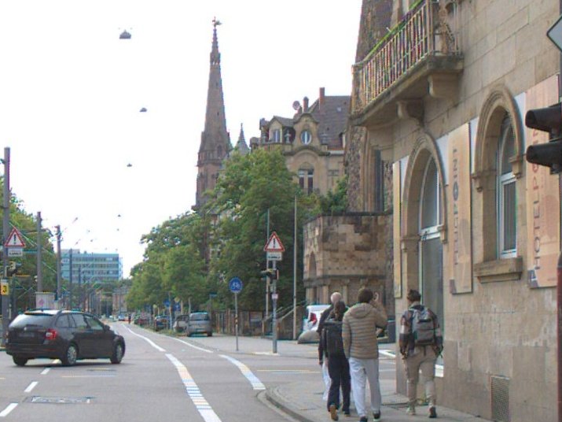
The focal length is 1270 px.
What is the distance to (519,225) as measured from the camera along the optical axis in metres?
15.7

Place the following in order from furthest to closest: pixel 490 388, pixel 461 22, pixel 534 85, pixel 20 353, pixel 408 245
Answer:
pixel 20 353 → pixel 408 245 → pixel 461 22 → pixel 490 388 → pixel 534 85

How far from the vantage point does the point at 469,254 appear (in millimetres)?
17821

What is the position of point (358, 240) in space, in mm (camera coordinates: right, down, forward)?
(4315, 1619, 73172)

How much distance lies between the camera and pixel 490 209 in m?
17.2

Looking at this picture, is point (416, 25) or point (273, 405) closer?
point (416, 25)

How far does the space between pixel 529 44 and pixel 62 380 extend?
15.2m

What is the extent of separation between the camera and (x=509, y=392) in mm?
16054

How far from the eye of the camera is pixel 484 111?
17033 mm

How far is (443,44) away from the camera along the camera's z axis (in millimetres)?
18046

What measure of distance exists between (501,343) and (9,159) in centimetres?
3619

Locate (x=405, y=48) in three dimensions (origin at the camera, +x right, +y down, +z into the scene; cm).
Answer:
(185, -232, 1965)

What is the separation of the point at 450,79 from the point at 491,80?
4.97 ft

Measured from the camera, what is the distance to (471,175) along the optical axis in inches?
698

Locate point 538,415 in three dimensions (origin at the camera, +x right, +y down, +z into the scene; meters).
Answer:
(2.96, 2.26, 14.99)

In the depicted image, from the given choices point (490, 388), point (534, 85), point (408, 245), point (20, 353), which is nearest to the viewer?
point (534, 85)

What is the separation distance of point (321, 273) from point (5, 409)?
5356 centimetres

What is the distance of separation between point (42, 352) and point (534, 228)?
65.2ft

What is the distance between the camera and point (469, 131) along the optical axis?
17830 mm

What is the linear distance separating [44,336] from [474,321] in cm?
1773

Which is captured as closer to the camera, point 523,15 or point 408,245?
point 523,15

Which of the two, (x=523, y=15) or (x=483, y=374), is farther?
(x=483, y=374)

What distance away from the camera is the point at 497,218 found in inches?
676
